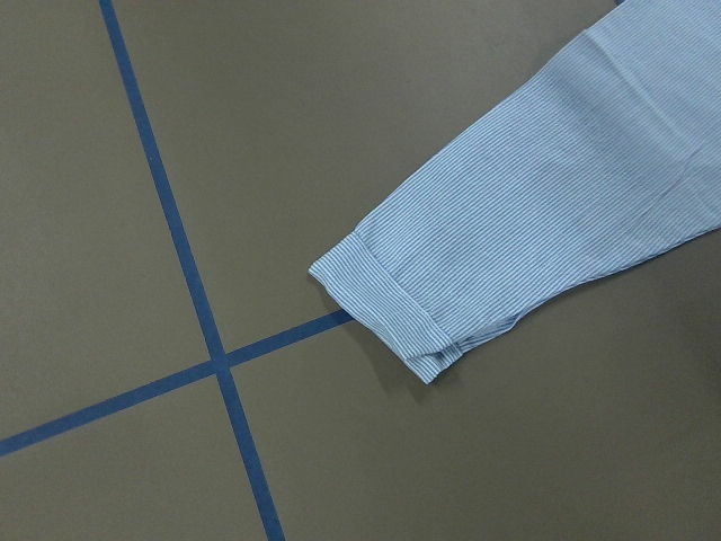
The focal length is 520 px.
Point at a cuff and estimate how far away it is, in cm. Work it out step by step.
Position in the image: (349, 271)
Edge pixels: (330, 250), (439, 371)
Size in the image = √((439 - 330)² + (371 - 250)²) = 163 px
Actual size ≈ 11.2 cm
Distance from the camera = focal length · actual size / size in the image = 520 · 11.2 / 163 = 35.7 cm
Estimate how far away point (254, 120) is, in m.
0.40
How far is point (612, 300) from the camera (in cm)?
36.7
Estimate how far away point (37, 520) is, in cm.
32.6
